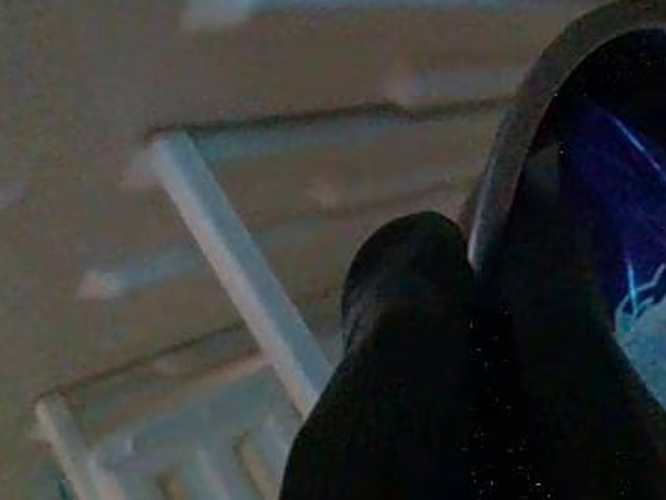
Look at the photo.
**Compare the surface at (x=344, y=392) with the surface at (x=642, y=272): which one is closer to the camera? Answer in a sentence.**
It looks like the surface at (x=344, y=392) is nearer.

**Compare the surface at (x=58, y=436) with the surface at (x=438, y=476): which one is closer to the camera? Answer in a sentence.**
It looks like the surface at (x=438, y=476) is nearer.

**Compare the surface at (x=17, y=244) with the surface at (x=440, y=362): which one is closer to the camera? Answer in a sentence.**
It looks like the surface at (x=440, y=362) is nearer.

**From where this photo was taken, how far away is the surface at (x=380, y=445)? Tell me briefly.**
Roughly 59 mm from the viewpoint.

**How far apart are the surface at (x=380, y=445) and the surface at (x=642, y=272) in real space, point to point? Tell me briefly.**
Roughly 75 mm in a straight line.

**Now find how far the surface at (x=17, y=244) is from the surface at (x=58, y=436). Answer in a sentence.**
It comes to 121 mm.

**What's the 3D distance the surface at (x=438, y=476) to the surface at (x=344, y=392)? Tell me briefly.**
Just about 11 mm.

